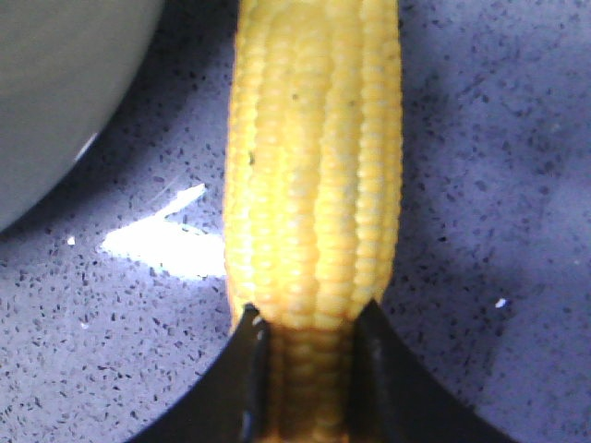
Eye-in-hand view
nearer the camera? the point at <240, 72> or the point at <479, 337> the point at <240, 72>
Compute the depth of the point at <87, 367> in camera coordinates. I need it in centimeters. 16.2 cm
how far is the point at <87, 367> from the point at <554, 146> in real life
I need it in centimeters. 17.4 cm
